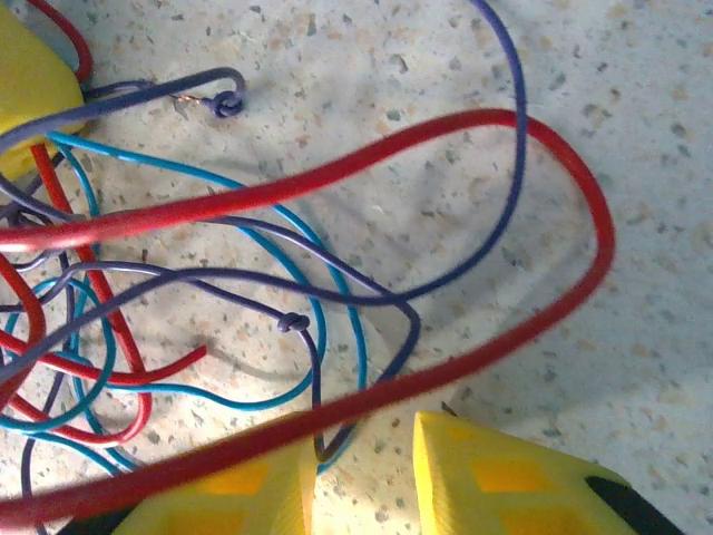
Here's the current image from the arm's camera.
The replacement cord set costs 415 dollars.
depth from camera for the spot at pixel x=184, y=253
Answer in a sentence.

Along the camera's viewing axis, the spot at pixel x=184, y=253 is 108 mm out.

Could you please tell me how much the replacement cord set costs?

The replacement cord set costs 415 dollars.

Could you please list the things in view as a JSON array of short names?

["red cord", "purple-blue cord", "light blue cord", "knots", "yellow gripper jaws", "yellow object at upper left", "speckled pale surface"]

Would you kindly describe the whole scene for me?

Several red, purple-blue and light blue cords lie tangled on a pale speckled surface, mostly towards the left. A thick red cord makes a wide loop across the view, and some of the purple-blue cord is knotted. Yellow gripper jaws show at the bottom edge, and another yellow object is partly visible at the upper left.

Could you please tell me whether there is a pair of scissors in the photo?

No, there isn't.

